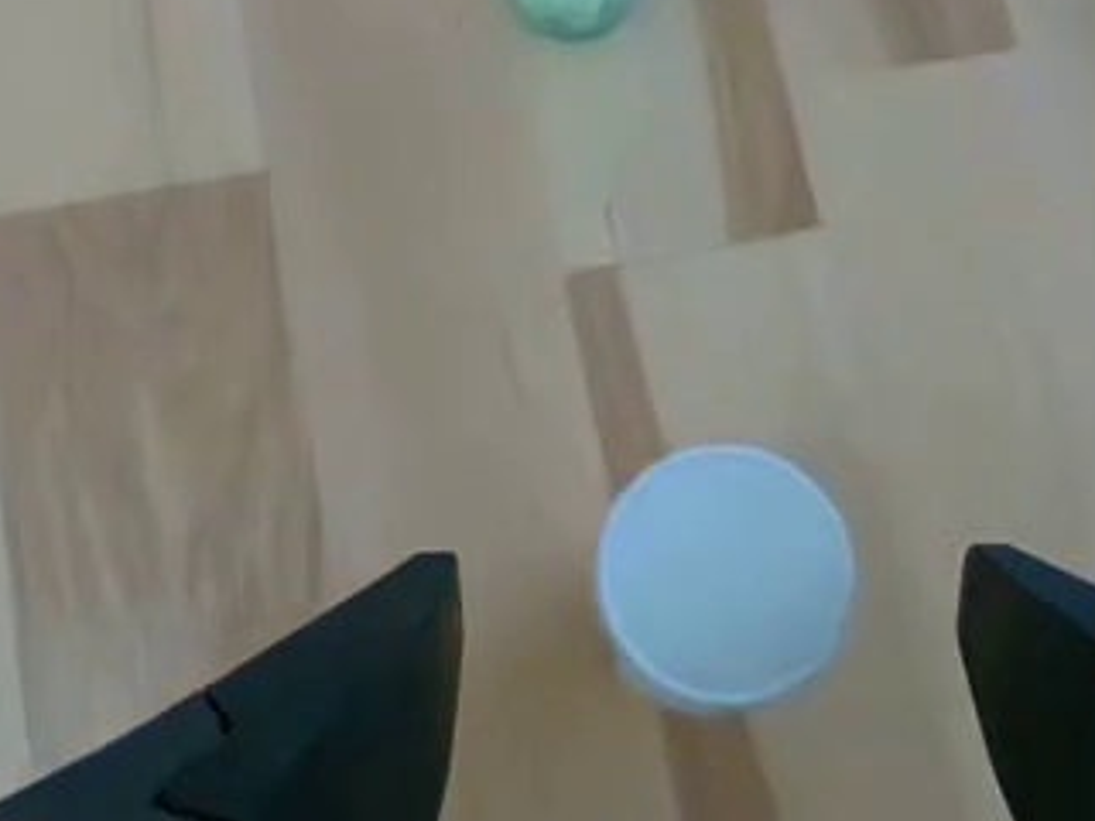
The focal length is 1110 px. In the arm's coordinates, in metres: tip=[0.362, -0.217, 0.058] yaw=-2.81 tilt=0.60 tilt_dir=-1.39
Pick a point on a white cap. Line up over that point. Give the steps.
White cap: at (723, 545)
Where the gripper would land: (707, 603)
Error right in the picture: about 0.002 m
Error up in the picture: about 0.006 m
Picture right, in the arm's axes = (cos(yaw), sin(yaw)) = (cos(-2.81), sin(-2.81)) = (-0.946, -0.326)
Picture up, in the arm's axes = (-sin(yaw), cos(yaw)) = (0.326, -0.946)
Move = error right * picture right + error up * picture up = 0.002 * (-0.946, -0.326) + 0.006 * (0.326, -0.946) = (0.000, -0.006) m
Target = tip + move = (0.362, -0.217) + (0.000, -0.006) = (0.362, -0.223) m
Distance to move = sqrt(0.000^2 + (-0.006)^2) = 0.006 m
Lined up before the move (within 0.02 m)? 0.006 < 0.02, so yes
